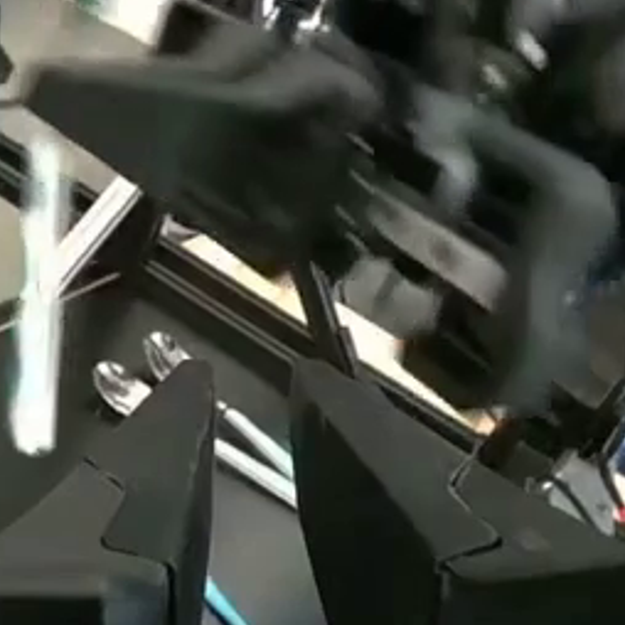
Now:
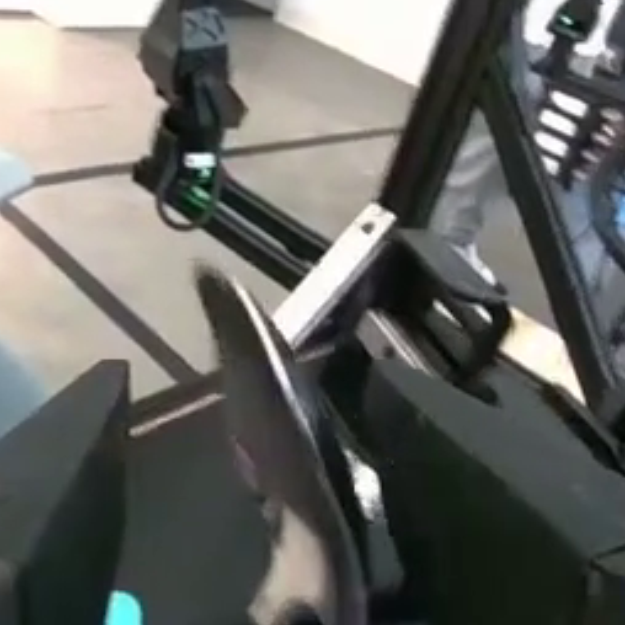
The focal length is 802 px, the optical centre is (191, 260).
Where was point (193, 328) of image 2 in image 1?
out of view
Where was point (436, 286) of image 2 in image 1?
moved
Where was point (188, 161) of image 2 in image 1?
out of view
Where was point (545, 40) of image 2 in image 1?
[272, 14]
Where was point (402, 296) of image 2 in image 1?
moved
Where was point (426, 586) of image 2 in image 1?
on the gripper
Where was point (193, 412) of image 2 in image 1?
out of view
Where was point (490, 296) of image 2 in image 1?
moved
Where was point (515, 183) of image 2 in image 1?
hidden
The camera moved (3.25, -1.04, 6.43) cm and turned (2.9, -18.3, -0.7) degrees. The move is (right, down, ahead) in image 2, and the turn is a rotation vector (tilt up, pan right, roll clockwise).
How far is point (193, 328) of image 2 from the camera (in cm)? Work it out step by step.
Match in image 1: out of view, so can't triangulate
Depth ≈ 216.0 cm
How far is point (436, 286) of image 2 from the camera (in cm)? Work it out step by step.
Match in image 1: it moved, so can't triangulate
Depth ≈ 19.3 cm
